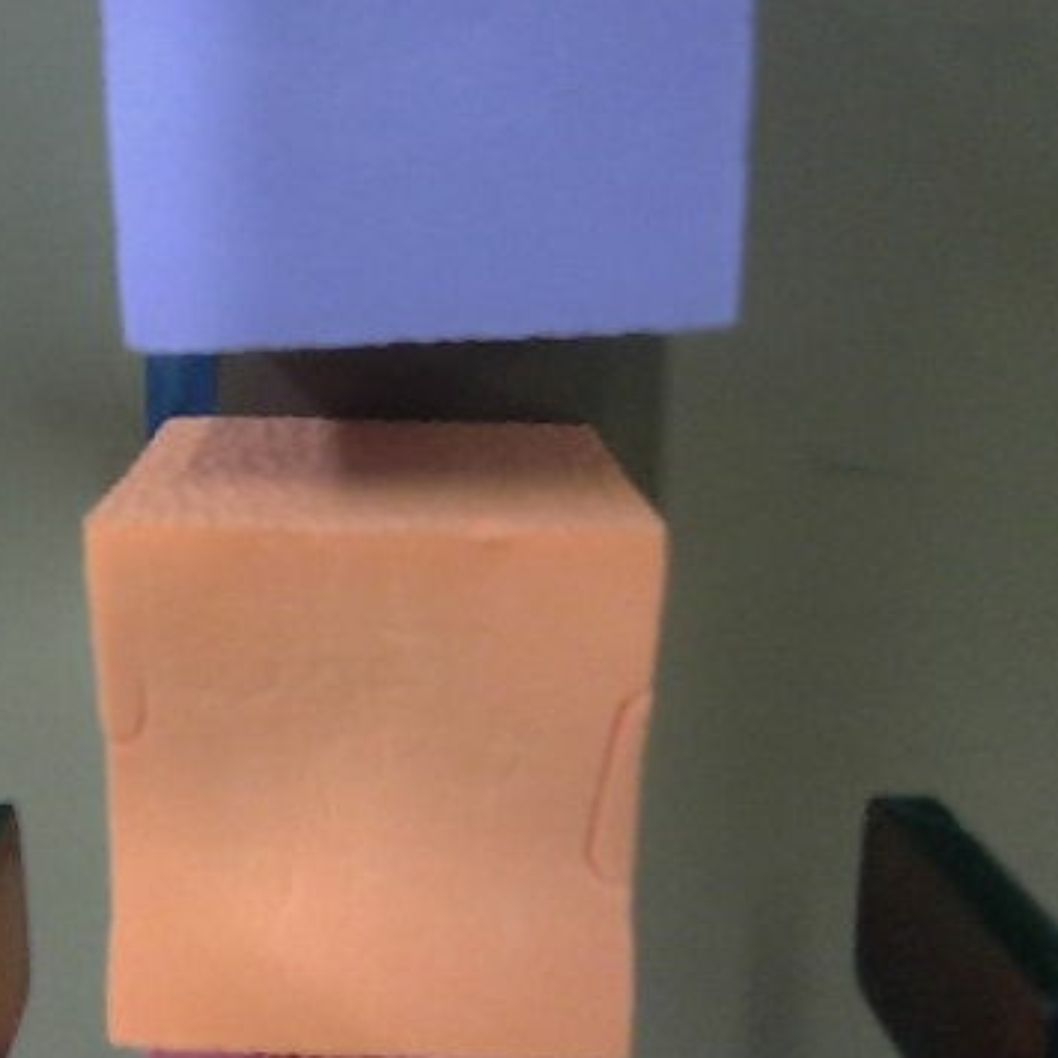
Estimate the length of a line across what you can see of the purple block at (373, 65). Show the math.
Real size ≈ 5.8 cm
Edges: (108, 65), (749, 65)
Apparent size = 749 − 108 = 641 px
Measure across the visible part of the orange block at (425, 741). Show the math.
Real size ≈ 5.5 cm
Edges: (105, 732), (641, 748)
Apparent size = √((641 − 105)² + (748 − 732)²) = 536 px
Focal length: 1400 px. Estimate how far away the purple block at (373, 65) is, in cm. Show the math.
Distance = focal length × real size ÷ apparent size = 1400 × 5.8 ÷ 641 = 12.7 cm
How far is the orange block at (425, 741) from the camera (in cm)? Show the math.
Distance = focal length × real size ÷ apparent size = 1400 × 5.5 ÷ 536 = 14.4 cm
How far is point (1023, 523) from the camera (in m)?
0.20
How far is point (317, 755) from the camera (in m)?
0.14
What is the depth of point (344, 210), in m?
0.13
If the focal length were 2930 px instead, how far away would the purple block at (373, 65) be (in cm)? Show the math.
Distance = focal length × real size ÷ apparent size = 2930 × 5.8 ÷ 641 = 26.5 cm
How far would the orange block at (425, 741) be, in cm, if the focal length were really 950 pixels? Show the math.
Distance = focal length × real size ÷ apparent size = 950 × 5.5 ÷ 536 = 9.7 cm
